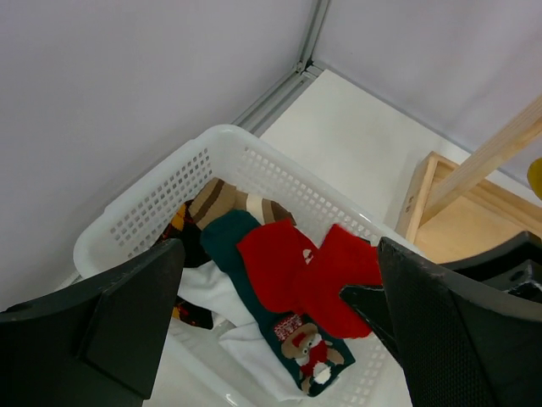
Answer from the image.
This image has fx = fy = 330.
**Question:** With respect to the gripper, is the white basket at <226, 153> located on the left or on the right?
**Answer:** left

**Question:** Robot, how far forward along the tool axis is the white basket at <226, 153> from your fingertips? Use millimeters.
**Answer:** Still 274 mm.

